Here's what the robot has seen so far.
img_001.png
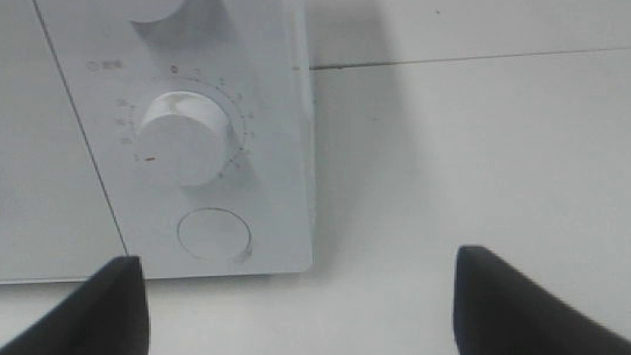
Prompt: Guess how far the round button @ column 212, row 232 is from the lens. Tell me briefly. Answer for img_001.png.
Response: Estimated at 281 millimeters.

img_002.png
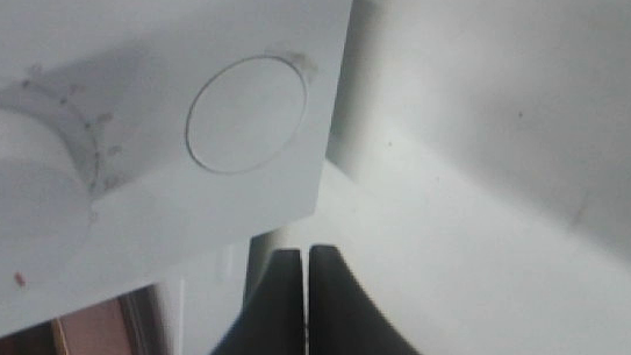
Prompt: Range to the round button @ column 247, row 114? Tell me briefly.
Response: 147 millimeters from the camera.

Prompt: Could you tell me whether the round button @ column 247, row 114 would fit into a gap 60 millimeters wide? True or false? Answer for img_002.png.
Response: true

